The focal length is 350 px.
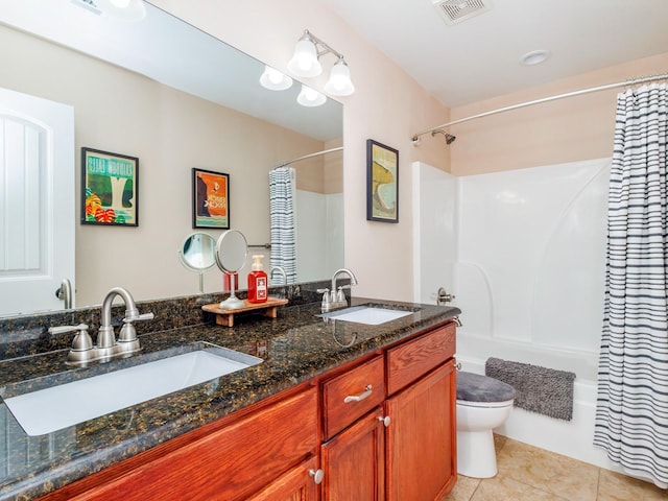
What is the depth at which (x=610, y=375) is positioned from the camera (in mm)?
1813

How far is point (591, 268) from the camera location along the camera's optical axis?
2439 mm

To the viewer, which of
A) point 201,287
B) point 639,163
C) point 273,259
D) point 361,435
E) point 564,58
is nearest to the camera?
point 361,435

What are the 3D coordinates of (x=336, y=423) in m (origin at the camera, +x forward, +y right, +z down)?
(0.91, 0.01, 0.45)

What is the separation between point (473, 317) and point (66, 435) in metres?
2.90

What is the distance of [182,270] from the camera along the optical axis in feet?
3.91

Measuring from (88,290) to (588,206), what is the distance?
2.92 m

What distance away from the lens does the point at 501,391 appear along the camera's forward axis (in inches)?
71.3

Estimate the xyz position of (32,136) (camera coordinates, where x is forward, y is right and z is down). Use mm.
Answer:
(889, -768, -292)

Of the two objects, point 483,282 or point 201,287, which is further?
point 483,282

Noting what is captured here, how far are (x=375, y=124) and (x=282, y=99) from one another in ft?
2.35

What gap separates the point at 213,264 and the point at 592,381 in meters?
2.24

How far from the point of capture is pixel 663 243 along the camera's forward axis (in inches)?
67.3

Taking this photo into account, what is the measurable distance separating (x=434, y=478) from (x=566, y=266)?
1.90m

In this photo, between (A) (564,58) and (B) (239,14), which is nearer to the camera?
(B) (239,14)

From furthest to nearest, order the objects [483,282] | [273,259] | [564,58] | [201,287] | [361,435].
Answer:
[483,282] > [564,58] > [273,259] > [201,287] > [361,435]

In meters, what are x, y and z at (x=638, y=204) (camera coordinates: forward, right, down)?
(1.78, 1.55, -0.24)

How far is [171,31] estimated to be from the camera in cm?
117

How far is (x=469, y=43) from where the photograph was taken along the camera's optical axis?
2.09 m

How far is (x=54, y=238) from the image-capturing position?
93 cm

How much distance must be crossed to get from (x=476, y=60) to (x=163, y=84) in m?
1.99

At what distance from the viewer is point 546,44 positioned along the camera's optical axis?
210 centimetres
